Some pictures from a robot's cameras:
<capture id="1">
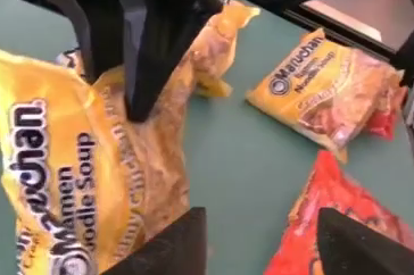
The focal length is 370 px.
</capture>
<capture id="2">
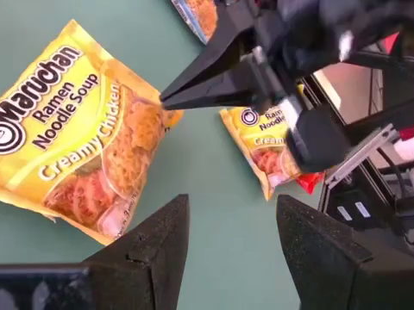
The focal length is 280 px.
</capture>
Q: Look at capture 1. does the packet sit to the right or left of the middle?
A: left
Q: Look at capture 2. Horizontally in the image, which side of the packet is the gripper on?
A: right
